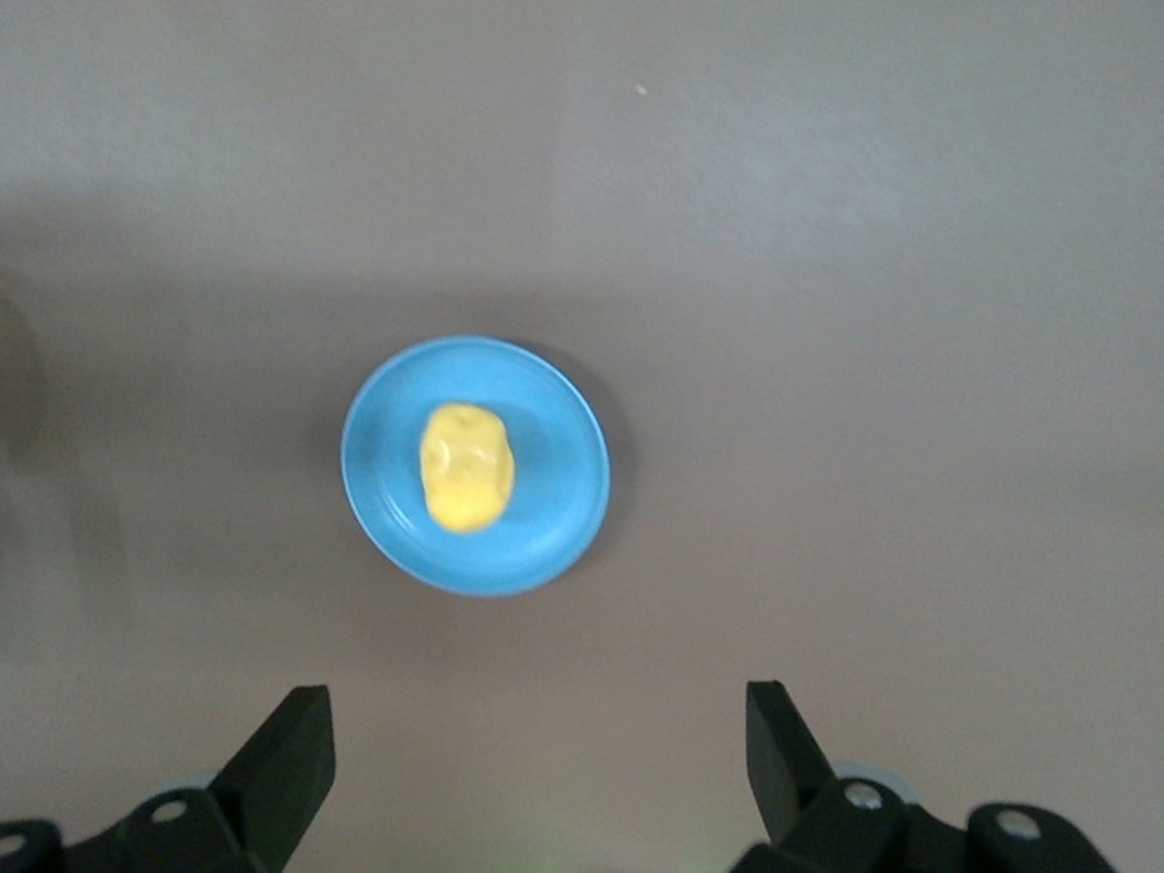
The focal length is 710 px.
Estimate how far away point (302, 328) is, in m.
0.52
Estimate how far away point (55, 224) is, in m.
0.51
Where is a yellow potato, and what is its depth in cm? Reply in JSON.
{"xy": [466, 459], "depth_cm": 47.2}
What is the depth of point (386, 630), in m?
0.59
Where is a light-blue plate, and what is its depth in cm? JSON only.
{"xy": [551, 519], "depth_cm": 53.3}
